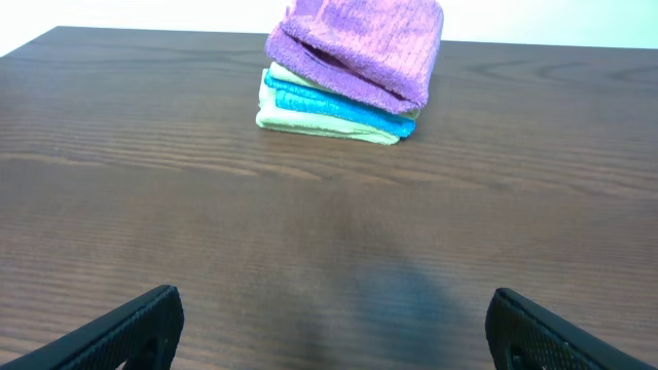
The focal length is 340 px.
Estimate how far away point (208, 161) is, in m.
0.340
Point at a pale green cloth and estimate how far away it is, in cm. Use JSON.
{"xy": [275, 118], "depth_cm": 34.8}
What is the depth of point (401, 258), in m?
0.261
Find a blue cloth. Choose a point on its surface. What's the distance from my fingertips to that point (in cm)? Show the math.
Where the fingertips would meet: pixel (328, 303), depth ≈ 9.5 cm
Blue cloth: pixel (298, 98), depth ≈ 33.7 cm
Forward = object depth − fingertip depth = 33.7 − 9.5 = 24.2 cm
Right of the fingertips ≈ -3.2 cm
Down from the fingertips ≈ -12.2 cm
Straight-line distance = √(forward² + right² + down²) = √(24.2² + (-3.2)² + (-12.2)²) = 27.3 cm
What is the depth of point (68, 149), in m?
0.353
